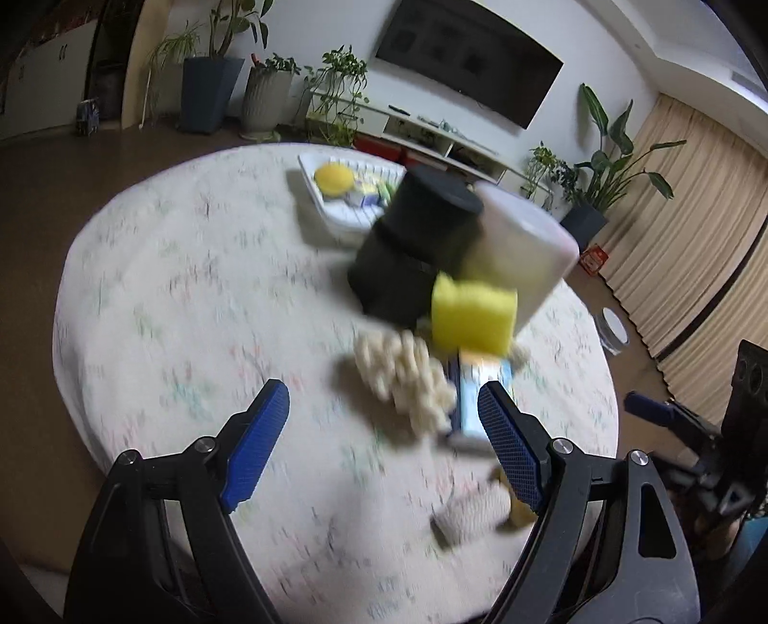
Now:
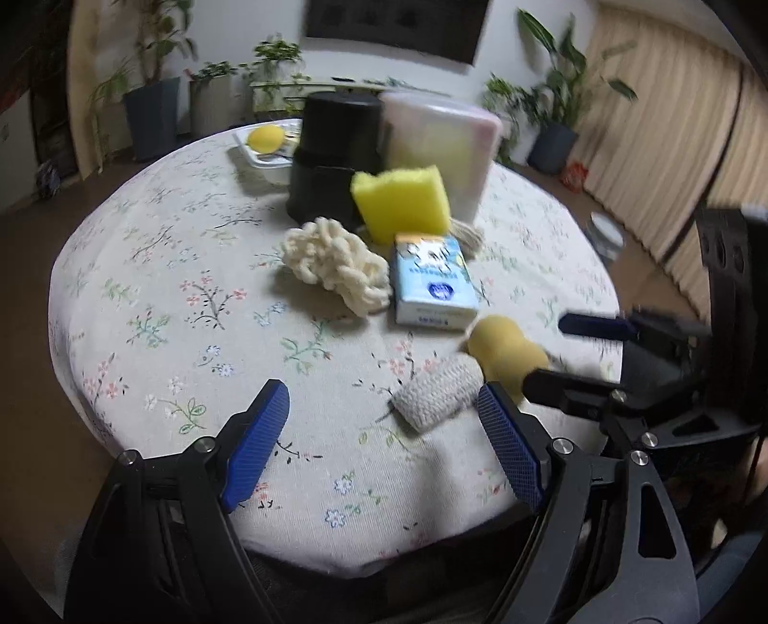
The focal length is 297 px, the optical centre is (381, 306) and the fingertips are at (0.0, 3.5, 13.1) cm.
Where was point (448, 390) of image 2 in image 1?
[479, 513]
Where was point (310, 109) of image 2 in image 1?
[407, 187]
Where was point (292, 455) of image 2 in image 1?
[342, 558]
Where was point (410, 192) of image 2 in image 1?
[488, 314]
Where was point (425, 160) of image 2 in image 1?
[504, 277]
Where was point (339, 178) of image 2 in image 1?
[419, 272]
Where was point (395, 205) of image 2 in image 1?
[469, 321]
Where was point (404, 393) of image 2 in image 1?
[444, 510]
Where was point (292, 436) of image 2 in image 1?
[344, 540]
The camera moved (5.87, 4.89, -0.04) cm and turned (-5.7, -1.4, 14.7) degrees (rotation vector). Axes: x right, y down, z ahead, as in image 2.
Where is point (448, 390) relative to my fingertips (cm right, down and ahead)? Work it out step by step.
Same point in image 1: (479, 513)
Lens distortion: too large to triangulate
Depth ≈ 14.3 cm
Right of the camera ≈ 3.3 cm
Down from the camera ≈ 4.2 cm
Offset = (right, down, depth) - fingertips = (3.3, 4.2, 14.3) - (0.0, 3.5, 13.1) = (3.3, 0.7, 1.2) cm
If I closed now, would that point be between the fingertips? maybe
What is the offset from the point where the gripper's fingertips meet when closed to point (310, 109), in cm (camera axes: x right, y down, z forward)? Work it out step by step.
Same point in image 1: (407, 187)
Lens distortion: too large to triangulate
Depth ≈ 18.9 cm
Right of the camera ≈ -5.6 cm
Down from the camera ≈ -15.3 cm
Offset = (right, down, depth) - fingertips = (-5.6, -15.3, 18.9) - (0.0, 3.5, 13.1) = (-5.6, -18.8, 5.8) cm
If I closed now, would that point be between the fingertips? no
